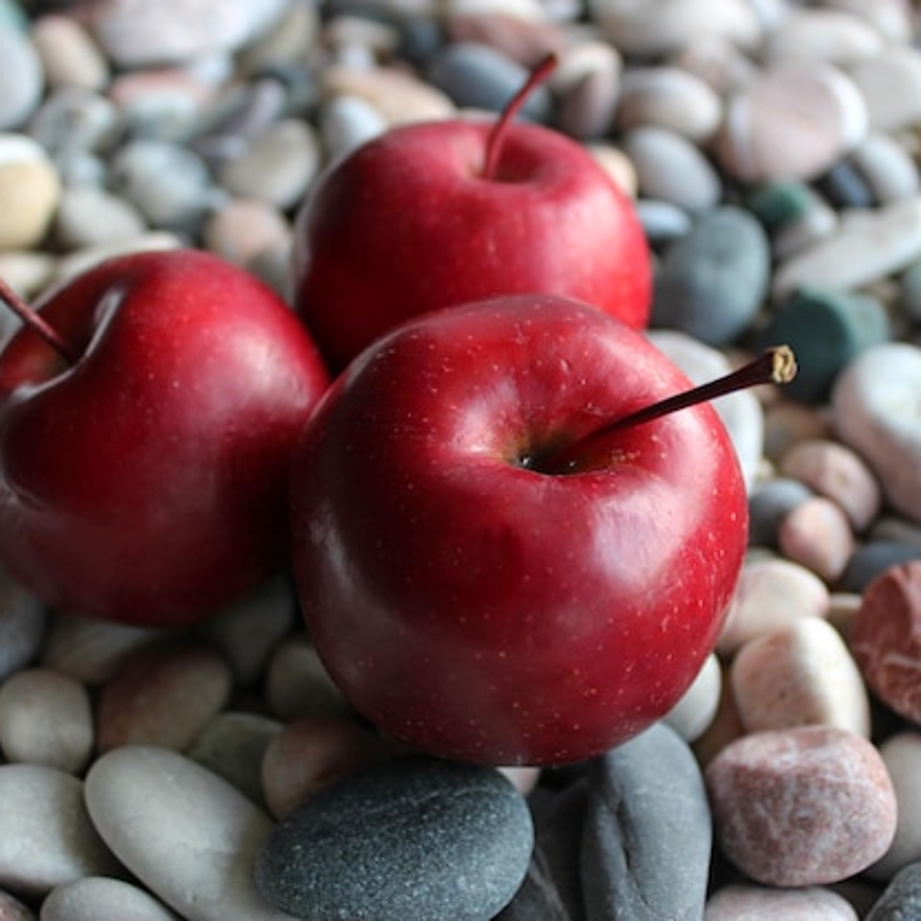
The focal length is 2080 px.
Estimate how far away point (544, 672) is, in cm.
31.3
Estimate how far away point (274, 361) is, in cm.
35.8
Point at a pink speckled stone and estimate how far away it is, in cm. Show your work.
Pixel: (802, 805)
Endpoints: (710, 796), (895, 813)
Apparent size = sqrt((895 - 710)^2 + (813 - 796)^2) = 186 px
Actual size: about 3.0 cm
Depth = focal length * actual size / apparent size = 2080 * 3.0 / 186 = 33.5 cm
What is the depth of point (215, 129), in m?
0.497
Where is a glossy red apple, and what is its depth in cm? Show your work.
Pixel: (513, 531)
Endpoints: (500, 760), (531, 297)
Apparent size = sqrt((531 - 500)^2 + (760 - 297)^2) = 464 px
Actual size: about 7.1 cm
Depth = focal length * actual size / apparent size = 2080 * 7.1 / 464 = 31.8 cm
